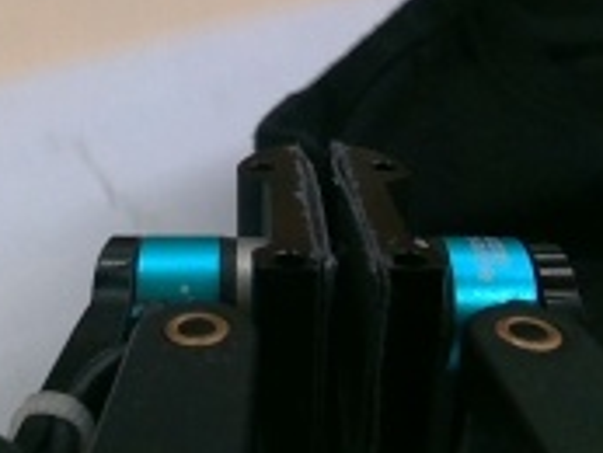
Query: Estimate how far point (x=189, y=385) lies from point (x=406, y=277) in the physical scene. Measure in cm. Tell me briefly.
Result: Around 2.5 centimetres, point to point.
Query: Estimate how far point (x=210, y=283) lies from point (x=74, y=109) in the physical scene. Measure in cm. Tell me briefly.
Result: Around 15.5 centimetres, point to point.
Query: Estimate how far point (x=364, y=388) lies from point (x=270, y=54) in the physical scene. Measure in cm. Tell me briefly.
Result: Around 18.9 centimetres, point to point.
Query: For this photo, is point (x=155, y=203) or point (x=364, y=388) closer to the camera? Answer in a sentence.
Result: It looks like point (x=364, y=388) is nearer.
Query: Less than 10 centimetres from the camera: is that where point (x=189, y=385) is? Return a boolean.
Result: true
